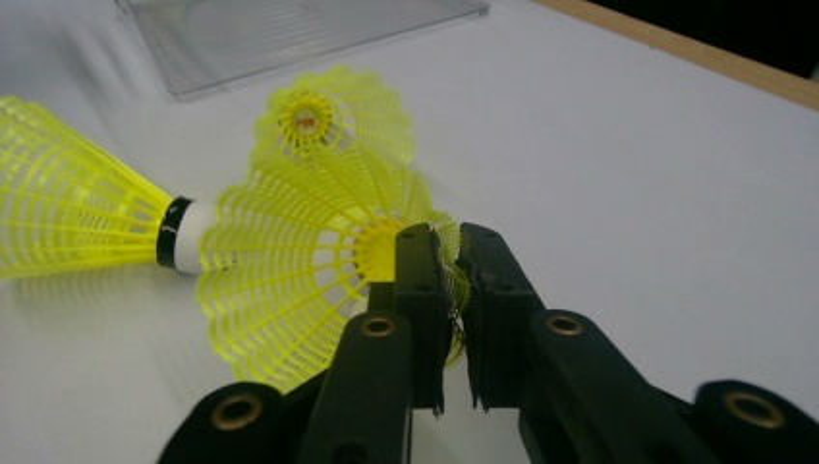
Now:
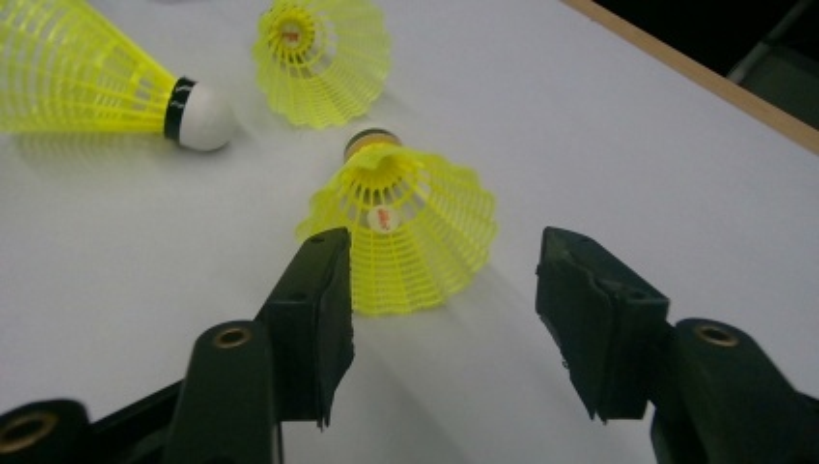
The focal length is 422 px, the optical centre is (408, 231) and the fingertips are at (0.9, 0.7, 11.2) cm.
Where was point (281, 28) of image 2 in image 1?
[294, 116]
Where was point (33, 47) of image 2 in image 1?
[4, 197]
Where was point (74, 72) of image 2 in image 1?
[51, 218]
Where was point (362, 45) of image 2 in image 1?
[381, 127]
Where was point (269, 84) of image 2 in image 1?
[282, 181]
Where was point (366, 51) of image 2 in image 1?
[385, 133]
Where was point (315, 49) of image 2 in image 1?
[333, 133]
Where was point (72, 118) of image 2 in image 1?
[58, 263]
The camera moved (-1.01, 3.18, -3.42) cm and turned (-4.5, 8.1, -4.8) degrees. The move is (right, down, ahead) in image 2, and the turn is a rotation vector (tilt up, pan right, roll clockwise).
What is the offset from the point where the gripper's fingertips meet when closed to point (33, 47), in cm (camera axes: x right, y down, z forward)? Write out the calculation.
Match in image 1: (4, 197)
Lens distortion: small
With the camera's turn undone = (4, 197) rotated by (4.5, -8.1, 4.8) degrees = (-130, 112)
Shift in x = -130 - 33 = -163 px
Pixels from centre = -130 - 408 = -538 px
Depth = (focal length * move right - pixels from centre * move ahead) / shift = (422 * (-1.01) - (-538) * (-3.42)) / (-163) = (-426.22 - 1839.96) / (-163) = -2266.18 / (-163) = 13.9 cm
Right of the camera ~ -12.5 cm
Down from the camera ~ -6.1 cm
From the fingertips = (right, down, depth) - fingertips = (-12.5, -6.1, 13.9) - (0.9, 0.7, 11.2) = (-13.4, -6.8, 2.7) cm
Is that point where the fingertips would close? no
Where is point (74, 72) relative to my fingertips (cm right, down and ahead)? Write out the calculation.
Match in image 1: (51, 218)
Lens distortion: small
With the camera's turn undone = (51, 218) rotated by (4.5, -8.1, 4.8) degrees = (-66, 143)
Shift in x = -66 - 74 = -140 px
Pixels from centre = -66 - 408 = -474 px
Depth = (focal length * move right - pixels from centre * move ahead) / shift = (422 * (-1.01) - (-474) * (-3.42)) / (-140) = (-426.22 - 1621.08) / (-140) = -2047.3 / (-140) = 14.6 cm
Right of the camera ~ -11.7 cm
Down from the camera ~ -5.6 cm
From the fingertips = (right, down, depth) - fingertips = (-11.7, -5.6, 14.6) - (0.9, 0.7, 11.2) = (-12.6, -6.3, 3.4) cm
Is that point where the fingertips would close? no
